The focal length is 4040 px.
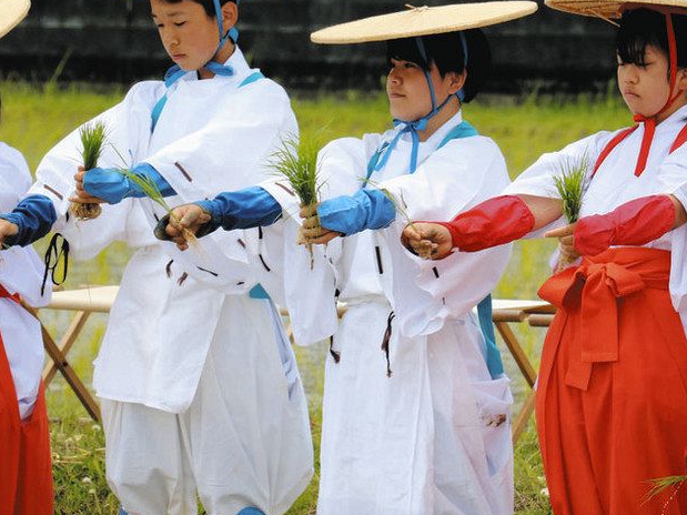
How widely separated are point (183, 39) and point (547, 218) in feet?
4.99

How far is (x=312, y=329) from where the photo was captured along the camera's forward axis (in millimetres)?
12523

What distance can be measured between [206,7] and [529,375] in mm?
3392

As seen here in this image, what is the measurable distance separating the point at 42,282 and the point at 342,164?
123cm

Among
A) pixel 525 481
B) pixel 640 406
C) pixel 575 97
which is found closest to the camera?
pixel 640 406

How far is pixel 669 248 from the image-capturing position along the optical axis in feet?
39.7

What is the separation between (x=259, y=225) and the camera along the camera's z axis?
40.3ft

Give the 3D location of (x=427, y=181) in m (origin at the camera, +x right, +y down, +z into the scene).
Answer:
(0.26, -0.23, 12.29)

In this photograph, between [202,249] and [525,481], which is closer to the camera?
[202,249]

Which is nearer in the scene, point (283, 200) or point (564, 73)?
point (283, 200)

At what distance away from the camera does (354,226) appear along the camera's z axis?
11.8 m

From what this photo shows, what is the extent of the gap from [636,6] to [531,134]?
15.3 meters

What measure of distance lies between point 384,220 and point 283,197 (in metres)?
0.37

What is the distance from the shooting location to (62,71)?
32.2 meters

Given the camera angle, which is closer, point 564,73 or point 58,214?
point 58,214

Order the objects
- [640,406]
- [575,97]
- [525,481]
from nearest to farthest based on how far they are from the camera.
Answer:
1. [640,406]
2. [525,481]
3. [575,97]

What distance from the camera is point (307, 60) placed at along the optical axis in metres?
31.4

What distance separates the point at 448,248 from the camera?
38.4ft

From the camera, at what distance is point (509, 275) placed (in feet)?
72.3

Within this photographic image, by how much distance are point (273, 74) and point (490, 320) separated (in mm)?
18698

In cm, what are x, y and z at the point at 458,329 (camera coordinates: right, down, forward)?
(36, 22, 1253)

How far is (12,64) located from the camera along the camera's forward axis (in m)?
32.5

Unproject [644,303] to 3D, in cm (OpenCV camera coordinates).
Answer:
(90, 14, 1204)
